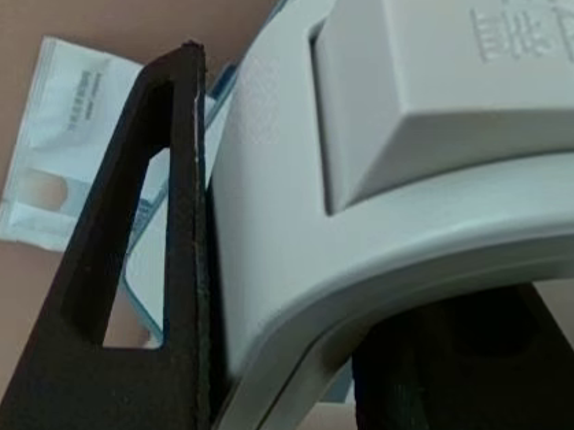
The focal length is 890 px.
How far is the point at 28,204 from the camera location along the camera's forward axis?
40.8cm

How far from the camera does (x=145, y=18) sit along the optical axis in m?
0.400

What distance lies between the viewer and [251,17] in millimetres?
433

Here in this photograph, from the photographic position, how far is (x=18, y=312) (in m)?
0.459
